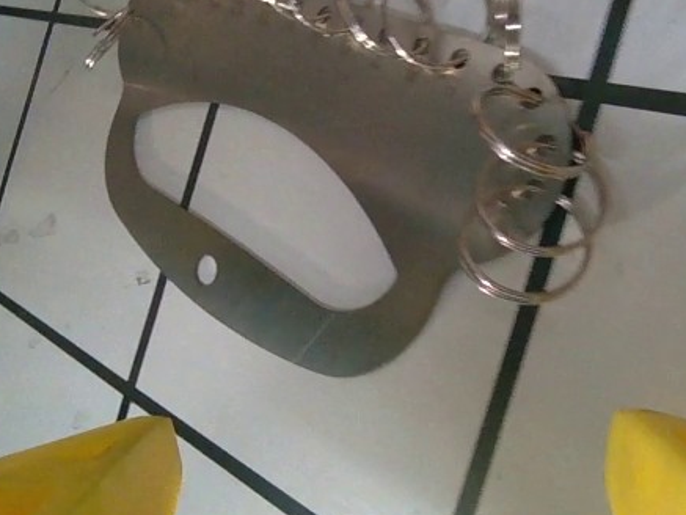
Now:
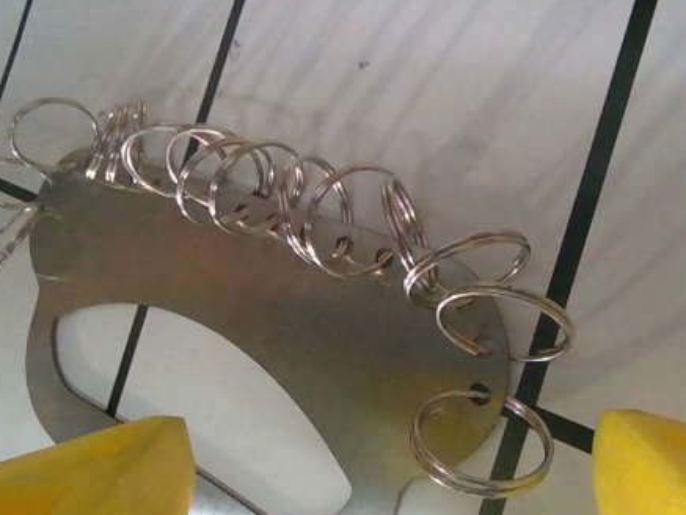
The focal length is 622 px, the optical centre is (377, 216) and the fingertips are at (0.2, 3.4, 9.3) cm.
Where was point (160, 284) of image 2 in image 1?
[238, 84]
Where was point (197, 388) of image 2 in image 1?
[264, 183]
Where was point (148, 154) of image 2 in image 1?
out of view
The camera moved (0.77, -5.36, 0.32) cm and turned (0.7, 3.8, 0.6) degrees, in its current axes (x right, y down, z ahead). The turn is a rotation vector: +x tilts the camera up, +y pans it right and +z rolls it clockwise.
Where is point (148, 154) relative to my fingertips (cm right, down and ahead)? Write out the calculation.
In image 1: out of view, so can't triangulate
Depth by eye ≈ 16.8 cm
Right of the camera = (x − centre x) × depth / focal length = (148 − 377) × 16.8 / 622 = -6.2 cm
Down from the camera = (y − centre y) × depth / focal length = (154 − 216) × 16.8 / 622 = -1.7 cm
From the fingertips = (right, down, depth) − fingertips = (-6.2, -1.7, 16.8) − (0.2, 3.4, 9.3) = (-6.4, -5.1, 7.5) cm
Between the fingers? no
